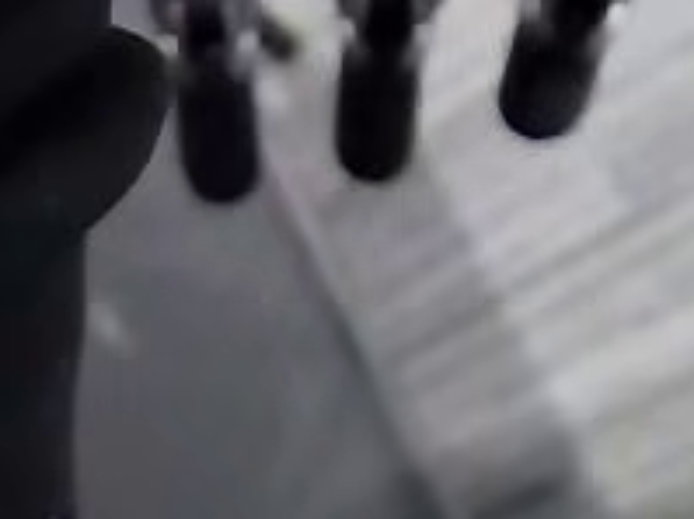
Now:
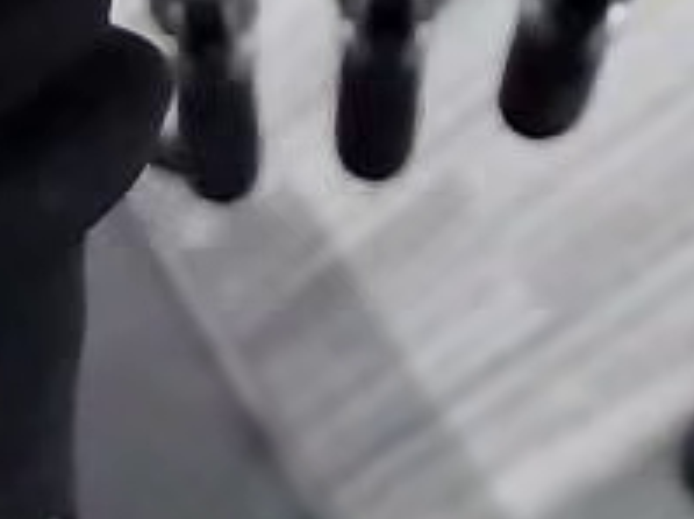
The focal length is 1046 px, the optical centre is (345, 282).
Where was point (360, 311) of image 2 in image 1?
[431, 194]
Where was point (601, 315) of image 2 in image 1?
[681, 213]
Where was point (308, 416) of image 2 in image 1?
[373, 292]
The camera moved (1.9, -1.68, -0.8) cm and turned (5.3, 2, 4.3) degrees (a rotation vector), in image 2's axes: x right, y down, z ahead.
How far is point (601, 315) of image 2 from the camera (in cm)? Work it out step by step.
Match in image 1: (681, 213)
Lens distortion: small
Without the rotation = (681, 213) rotated by (-5.3, -2, -4.3) degrees = (638, 287)
Disparity in x = 638 − 601 = 37 px
Pixels from centre = 638 − 345 = 293 px
Depth = (focal length × move right − pixels from centre × move ahead) / disparity = (1046 × 1.9 − 293 × (-0.8)) / 37 = (1987.4 − (-234.4)) / 37 = 2221.8 / 37 = 60.0 cm
